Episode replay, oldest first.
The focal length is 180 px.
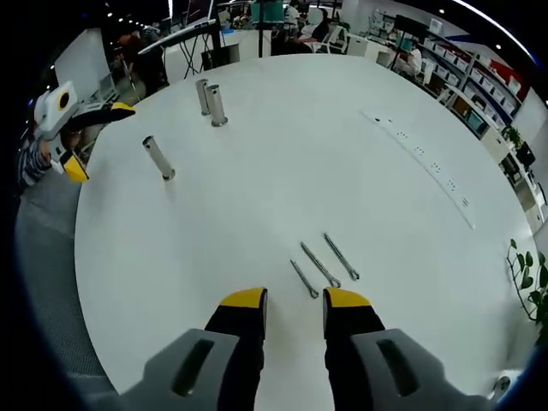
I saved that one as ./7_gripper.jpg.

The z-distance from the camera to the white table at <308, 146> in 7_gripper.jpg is 22.4 centimeters.
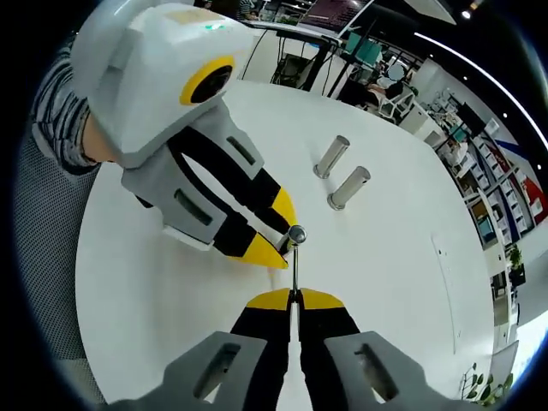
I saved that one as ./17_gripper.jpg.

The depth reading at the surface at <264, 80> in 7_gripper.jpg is 33.9 centimeters.
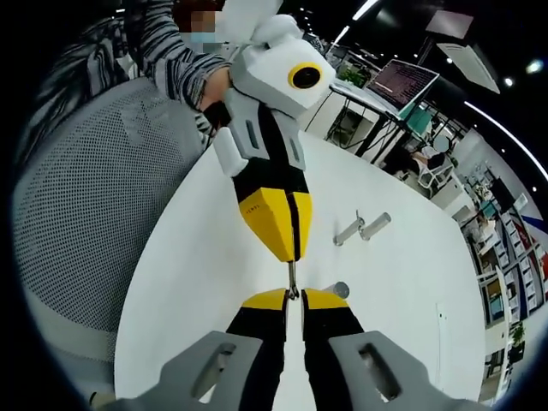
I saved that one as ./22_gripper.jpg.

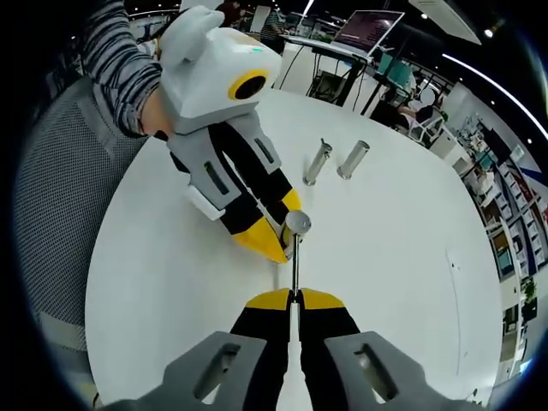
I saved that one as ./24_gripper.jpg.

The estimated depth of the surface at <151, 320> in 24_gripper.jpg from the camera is 10.6 centimeters.
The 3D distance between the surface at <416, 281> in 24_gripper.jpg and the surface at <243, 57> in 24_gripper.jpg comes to 31.2 centimeters.
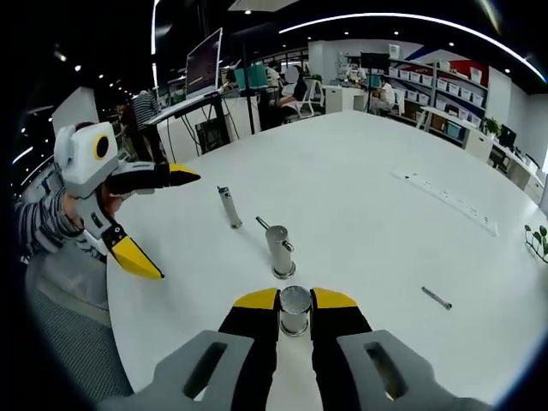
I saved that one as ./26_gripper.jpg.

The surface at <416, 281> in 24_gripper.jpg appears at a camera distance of 19.9 centimeters.
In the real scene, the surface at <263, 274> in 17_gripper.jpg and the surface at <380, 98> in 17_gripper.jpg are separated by 245.1 centimeters, point to point.
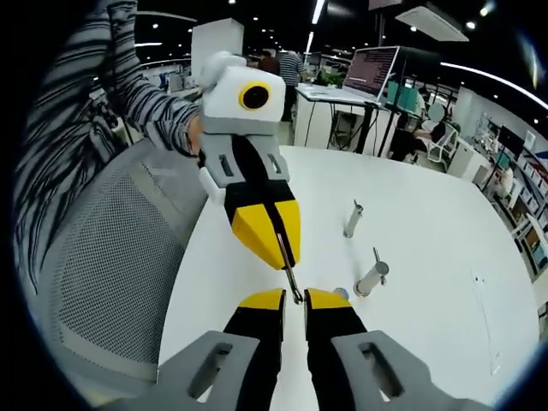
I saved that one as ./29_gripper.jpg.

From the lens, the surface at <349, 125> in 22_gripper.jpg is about 219.7 centimeters away.
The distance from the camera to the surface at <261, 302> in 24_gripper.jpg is 8.8 centimeters.
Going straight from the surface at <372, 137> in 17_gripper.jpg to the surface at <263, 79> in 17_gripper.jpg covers 164.9 centimeters.
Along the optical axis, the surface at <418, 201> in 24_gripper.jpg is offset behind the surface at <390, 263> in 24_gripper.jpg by 10.0 centimeters.
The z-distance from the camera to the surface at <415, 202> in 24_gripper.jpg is 30.2 centimeters.
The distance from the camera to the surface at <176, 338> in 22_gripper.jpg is 12.8 centimeters.
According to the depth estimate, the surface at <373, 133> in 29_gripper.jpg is 179.9 centimeters from the camera.
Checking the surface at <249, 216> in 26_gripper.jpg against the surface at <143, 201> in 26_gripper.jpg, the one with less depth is the surface at <249, 216> in 26_gripper.jpg.
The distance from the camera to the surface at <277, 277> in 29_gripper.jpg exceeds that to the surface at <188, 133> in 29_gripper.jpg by 5.4 centimeters.
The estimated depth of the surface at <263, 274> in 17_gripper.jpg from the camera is 16.0 centimeters.
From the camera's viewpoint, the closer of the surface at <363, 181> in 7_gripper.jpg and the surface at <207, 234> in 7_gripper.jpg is the surface at <207, 234> in 7_gripper.jpg.
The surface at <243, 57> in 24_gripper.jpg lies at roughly 6.9 centimeters from the camera.
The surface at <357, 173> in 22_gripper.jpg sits 45.3 centimeters from the camera.
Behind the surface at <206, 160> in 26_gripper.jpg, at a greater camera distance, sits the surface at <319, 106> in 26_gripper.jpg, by 267.3 centimeters.
